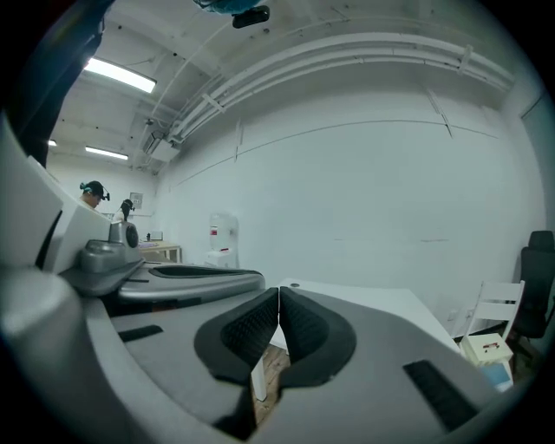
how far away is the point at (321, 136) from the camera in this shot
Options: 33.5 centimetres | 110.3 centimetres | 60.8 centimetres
110.3 centimetres
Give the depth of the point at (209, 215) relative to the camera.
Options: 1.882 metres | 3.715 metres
1.882 metres
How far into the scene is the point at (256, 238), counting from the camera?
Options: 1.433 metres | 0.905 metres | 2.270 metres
1.433 metres
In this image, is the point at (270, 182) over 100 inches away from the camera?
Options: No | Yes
No
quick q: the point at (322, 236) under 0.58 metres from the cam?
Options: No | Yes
No
